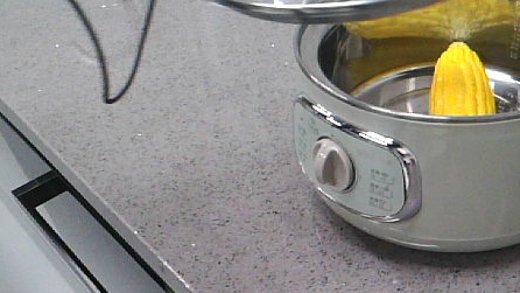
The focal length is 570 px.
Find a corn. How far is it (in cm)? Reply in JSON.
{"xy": [461, 90], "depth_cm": 43.9}
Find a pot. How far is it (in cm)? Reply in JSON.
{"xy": [419, 180], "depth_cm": 36.9}
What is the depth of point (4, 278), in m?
1.682
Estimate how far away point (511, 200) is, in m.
0.379
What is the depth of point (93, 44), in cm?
76.1
